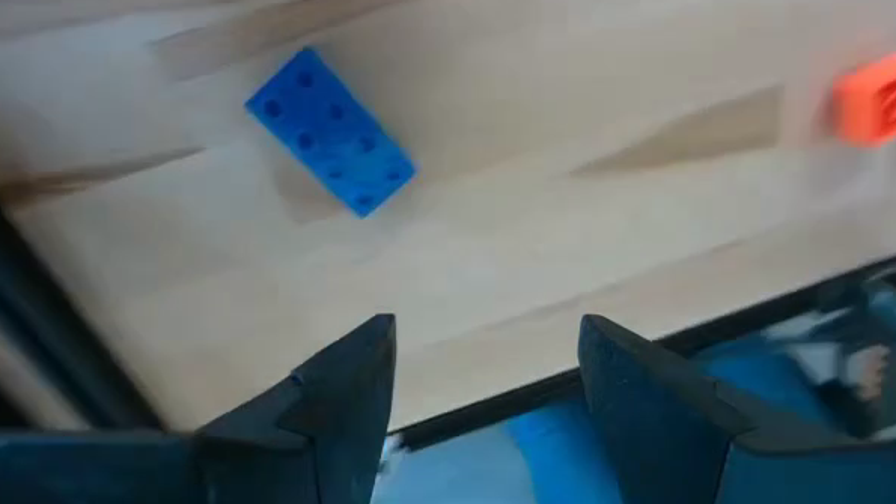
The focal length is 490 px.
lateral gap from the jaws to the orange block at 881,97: 0.196 m to the right.
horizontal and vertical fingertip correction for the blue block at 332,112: 0.055 m to the left; 0.043 m up.
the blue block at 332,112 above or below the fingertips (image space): Above.
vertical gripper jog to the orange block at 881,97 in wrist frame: 0.047 m up.
